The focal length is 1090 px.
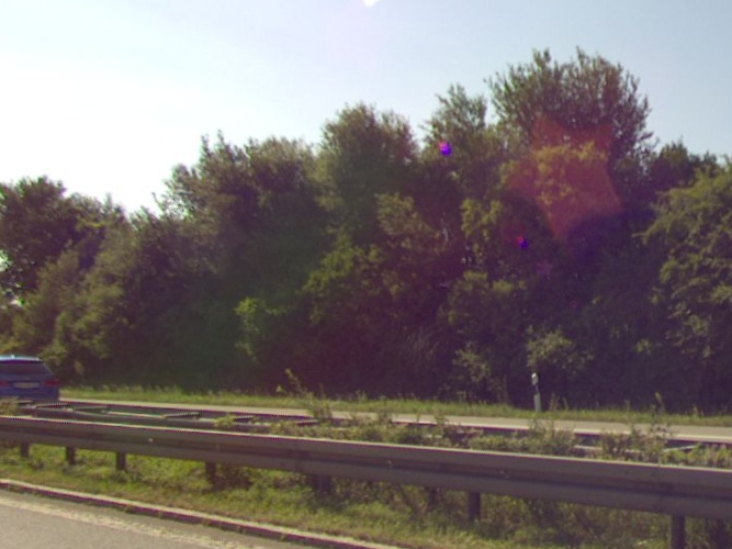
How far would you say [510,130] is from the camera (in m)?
36.7

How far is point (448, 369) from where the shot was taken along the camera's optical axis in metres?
34.5

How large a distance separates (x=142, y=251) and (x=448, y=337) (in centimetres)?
1844

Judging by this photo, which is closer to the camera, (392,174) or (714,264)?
(714,264)

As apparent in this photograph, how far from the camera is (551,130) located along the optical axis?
35033 millimetres

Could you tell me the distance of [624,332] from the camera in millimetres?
27836

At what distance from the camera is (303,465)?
9.63 meters

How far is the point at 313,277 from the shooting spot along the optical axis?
38221mm

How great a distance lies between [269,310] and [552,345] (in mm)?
13225

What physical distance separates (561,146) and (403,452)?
79.6 ft

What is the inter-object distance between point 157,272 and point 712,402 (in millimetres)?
28213

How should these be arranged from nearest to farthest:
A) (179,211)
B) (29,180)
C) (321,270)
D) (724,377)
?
(724,377) → (321,270) → (179,211) → (29,180)

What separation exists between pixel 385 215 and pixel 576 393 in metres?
9.73

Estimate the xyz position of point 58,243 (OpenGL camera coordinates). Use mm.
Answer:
(-16315, 1573, -64972)

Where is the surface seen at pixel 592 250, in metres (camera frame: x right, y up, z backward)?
(6.58, 0.70, -31.44)

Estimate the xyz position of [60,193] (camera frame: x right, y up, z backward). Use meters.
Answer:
(-17.17, 4.46, -69.07)

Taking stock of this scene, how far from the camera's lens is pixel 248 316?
3944 centimetres

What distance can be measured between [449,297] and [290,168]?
11228 mm

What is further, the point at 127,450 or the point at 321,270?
the point at 321,270

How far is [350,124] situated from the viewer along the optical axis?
40839mm

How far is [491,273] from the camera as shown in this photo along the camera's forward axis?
33.8 meters

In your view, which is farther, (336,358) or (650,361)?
(336,358)

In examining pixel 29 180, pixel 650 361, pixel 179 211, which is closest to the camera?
pixel 650 361
